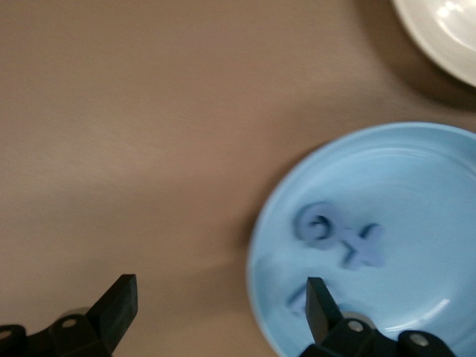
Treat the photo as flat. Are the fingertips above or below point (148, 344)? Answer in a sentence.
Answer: The fingertips appear above point (148, 344) in the photo.
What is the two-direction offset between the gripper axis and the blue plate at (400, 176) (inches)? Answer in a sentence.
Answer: It's 4.8 in to the right and 2.5 in up in the gripper's frame.
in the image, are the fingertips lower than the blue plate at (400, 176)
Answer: Yes.
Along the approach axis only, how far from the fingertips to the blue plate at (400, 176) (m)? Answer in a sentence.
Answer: The fingertips would draw level with the blue plate at (400, 176) after a forward move of 0.041 m.
